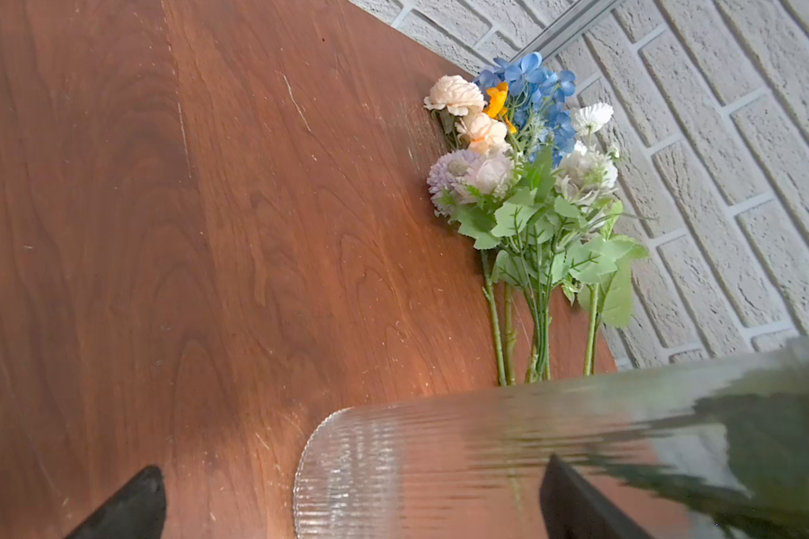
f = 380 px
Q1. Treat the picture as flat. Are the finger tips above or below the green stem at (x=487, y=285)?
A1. below

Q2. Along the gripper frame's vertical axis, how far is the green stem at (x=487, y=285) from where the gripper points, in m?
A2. 0.117 down

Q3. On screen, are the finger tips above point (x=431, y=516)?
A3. yes

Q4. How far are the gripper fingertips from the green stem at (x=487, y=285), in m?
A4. 0.339

